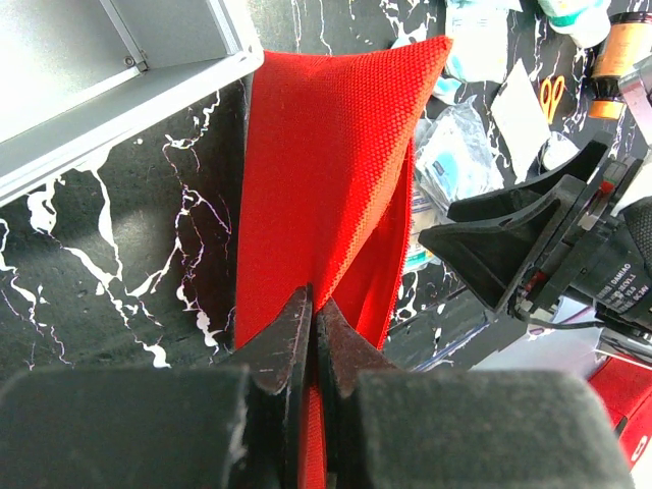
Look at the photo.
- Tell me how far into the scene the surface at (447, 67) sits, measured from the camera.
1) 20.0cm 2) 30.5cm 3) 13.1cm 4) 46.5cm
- 2) 30.5cm
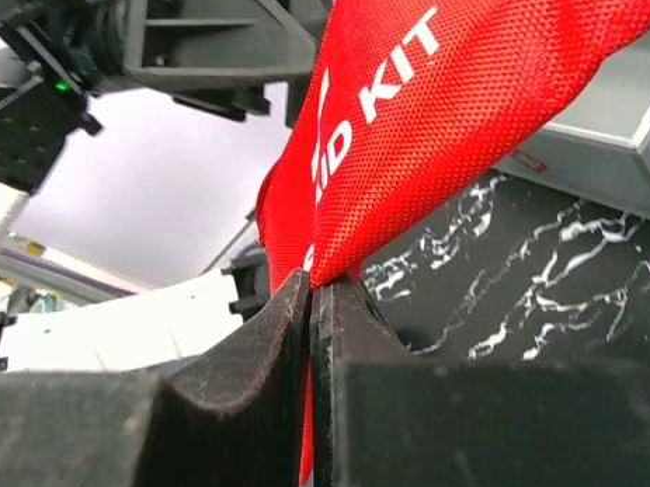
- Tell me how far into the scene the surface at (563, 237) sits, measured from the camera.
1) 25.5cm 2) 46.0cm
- 2) 46.0cm
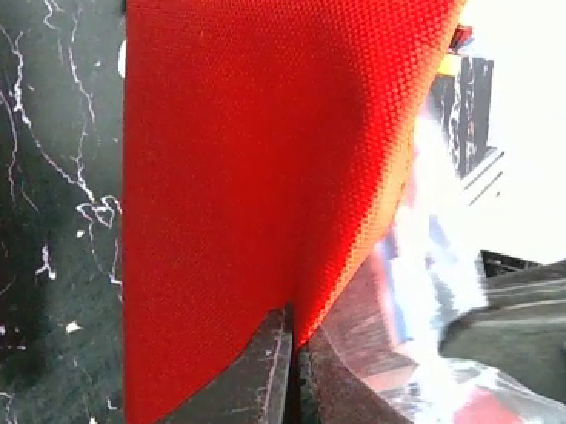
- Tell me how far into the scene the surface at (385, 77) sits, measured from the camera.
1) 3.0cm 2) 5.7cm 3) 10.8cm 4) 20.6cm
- 3) 10.8cm
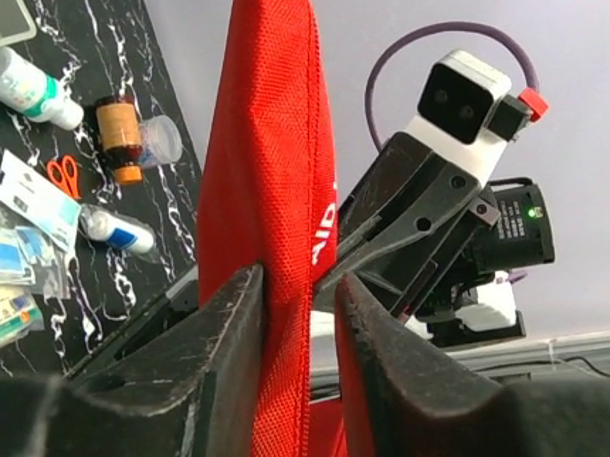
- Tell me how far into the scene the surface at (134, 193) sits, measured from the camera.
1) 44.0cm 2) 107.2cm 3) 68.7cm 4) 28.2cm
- 3) 68.7cm
